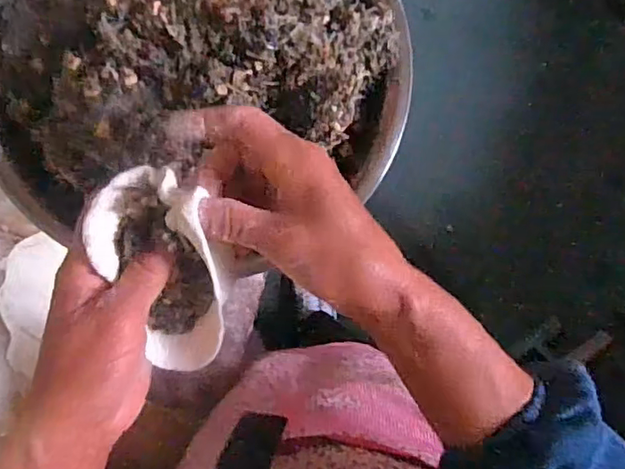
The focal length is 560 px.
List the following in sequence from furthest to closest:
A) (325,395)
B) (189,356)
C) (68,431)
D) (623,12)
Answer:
1. (623,12)
2. (325,395)
3. (189,356)
4. (68,431)

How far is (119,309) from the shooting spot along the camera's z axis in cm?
27.6

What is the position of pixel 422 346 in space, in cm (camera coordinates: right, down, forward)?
(5.6, 5.7, 28.6)

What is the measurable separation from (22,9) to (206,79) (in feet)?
0.493

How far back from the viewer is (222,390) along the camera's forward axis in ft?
1.968

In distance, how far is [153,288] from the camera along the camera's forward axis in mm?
294

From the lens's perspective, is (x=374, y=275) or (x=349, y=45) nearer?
(x=374, y=275)

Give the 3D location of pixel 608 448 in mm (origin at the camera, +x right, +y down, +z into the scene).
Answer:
(154, 111, 294)

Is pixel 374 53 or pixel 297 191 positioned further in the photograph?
pixel 374 53

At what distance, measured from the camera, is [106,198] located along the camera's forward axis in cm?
28.6

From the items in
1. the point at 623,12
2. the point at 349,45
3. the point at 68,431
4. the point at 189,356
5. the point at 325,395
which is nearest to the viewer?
the point at 68,431

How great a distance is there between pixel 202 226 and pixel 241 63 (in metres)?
0.135

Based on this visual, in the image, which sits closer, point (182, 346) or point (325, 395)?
point (182, 346)

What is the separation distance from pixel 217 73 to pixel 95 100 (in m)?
0.075

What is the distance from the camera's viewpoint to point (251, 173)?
303mm

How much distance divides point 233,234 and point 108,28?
6.42 inches

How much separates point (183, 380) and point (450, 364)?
0.381 meters

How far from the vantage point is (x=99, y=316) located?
0.275 metres

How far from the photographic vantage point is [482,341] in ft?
0.952

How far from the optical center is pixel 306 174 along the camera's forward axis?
0.276m

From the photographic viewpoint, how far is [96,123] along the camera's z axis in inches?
13.82

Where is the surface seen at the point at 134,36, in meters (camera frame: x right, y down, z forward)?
(-0.109, -0.121, 0.343)

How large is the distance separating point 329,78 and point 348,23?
5.9 centimetres
